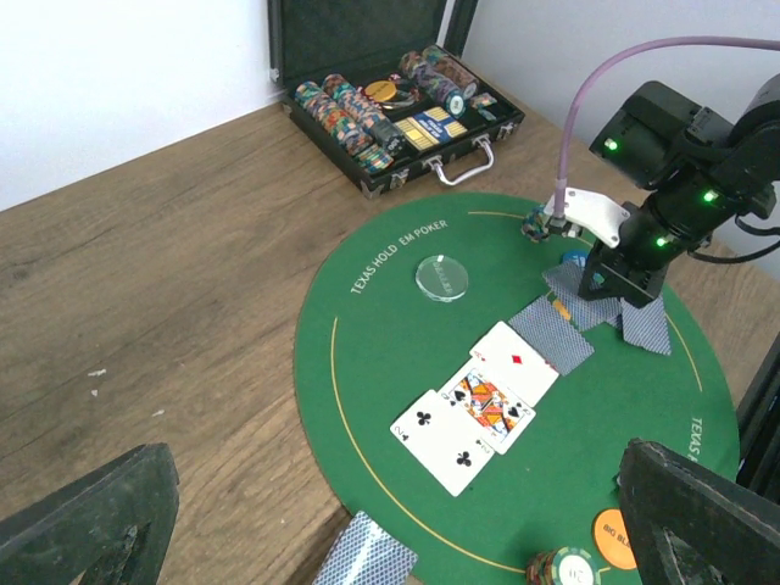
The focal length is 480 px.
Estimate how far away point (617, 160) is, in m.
0.400
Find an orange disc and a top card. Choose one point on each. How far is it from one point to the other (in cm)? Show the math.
Orange disc: at (611, 535), depth ≈ 42.5 cm
Top card: at (507, 358), depth ≈ 50.9 cm
Offset in the image plane ≈ 16.6 cm
Depth offset = 50.9 − 42.5 = 8.4 cm
Straight-line distance = √(offset in the image plane² + depth offset²) = √(16.6² + 8.4²) = 18.6 cm
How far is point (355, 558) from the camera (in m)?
0.360
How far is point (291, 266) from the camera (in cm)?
53.5
